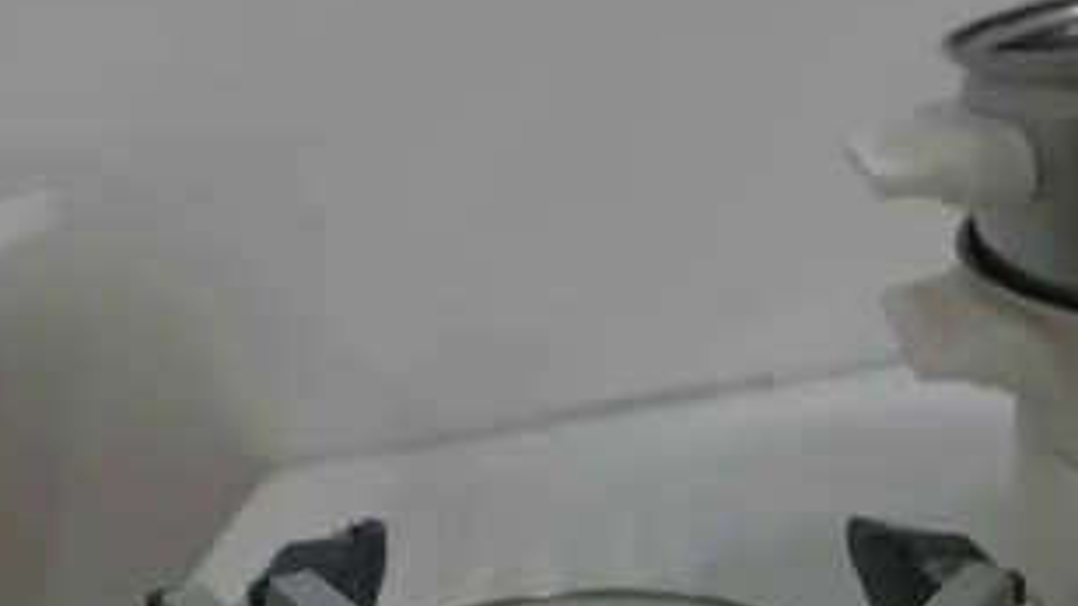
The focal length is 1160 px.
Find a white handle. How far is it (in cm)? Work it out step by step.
Position in the image: (950, 152)
Edges: (852, 155), (1030, 155)
Apparent size = 1030 - 852 = 178 px
Actual size ~ 5.6 cm
Distance from the camera = focal length * actual size / apparent size = 1160 * 5.6 / 178 = 36.5 cm
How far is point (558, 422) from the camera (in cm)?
74.7
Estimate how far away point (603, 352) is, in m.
0.739
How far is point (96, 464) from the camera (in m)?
0.786
